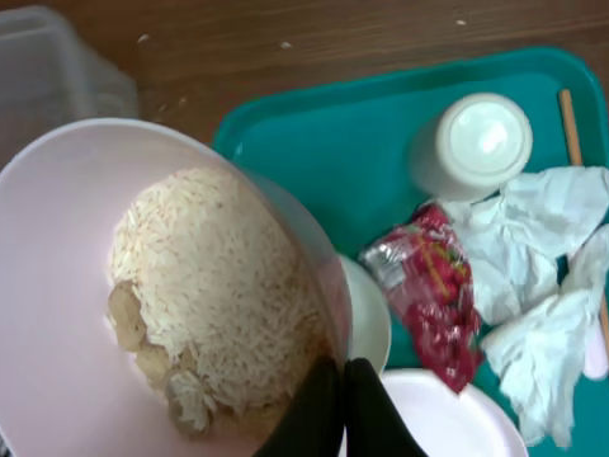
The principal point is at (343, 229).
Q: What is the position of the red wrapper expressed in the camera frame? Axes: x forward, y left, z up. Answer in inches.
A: 12.2, -2.2, -0.9
